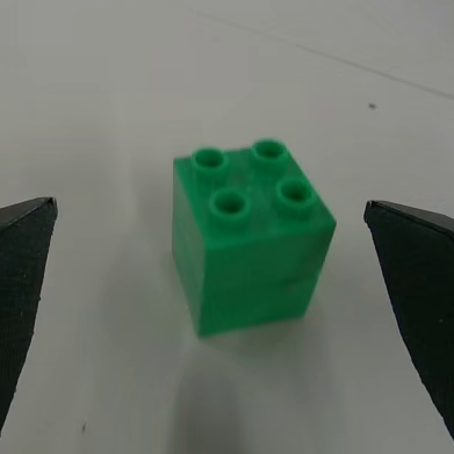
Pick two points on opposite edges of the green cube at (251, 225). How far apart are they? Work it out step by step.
Actual span ≈ 5.0 cm
Edges: (235, 149), (272, 320)
Span in pixels = √((272 − 235)² + (320 − 149)²) = 175 px
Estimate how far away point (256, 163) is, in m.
0.125
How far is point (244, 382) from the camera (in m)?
0.118
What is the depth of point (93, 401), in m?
0.111
